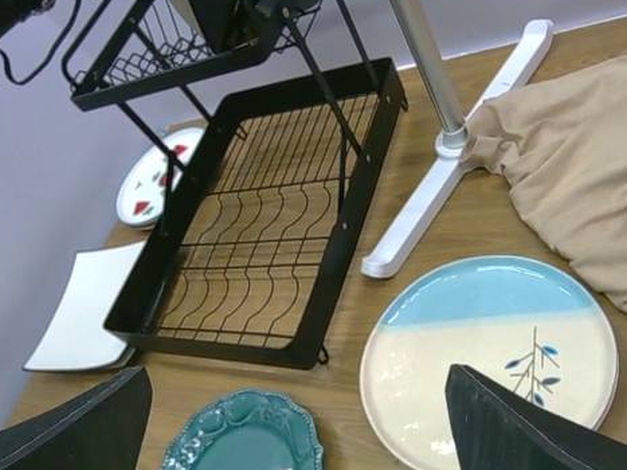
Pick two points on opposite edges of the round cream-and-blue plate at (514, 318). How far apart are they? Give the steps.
Real size ~ 20.9 cm
Edge pixels: (364, 409), (603, 313)
Size in pixels = sqrt((603 - 364)**2 + (409 - 313)**2) = 258 px
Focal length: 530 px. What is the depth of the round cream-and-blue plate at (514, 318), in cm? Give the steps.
Depth = focal length * real size / size in pixels = 530 * 20.9 / 258 = 42.9 cm
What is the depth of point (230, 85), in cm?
89.2
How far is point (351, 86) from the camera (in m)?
0.70
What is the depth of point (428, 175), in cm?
57.8
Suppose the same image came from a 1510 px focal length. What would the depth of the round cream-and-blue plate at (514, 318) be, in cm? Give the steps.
Depth = focal length * real size / size in pixels = 1510 * 20.9 / 258 = 122.3 cm
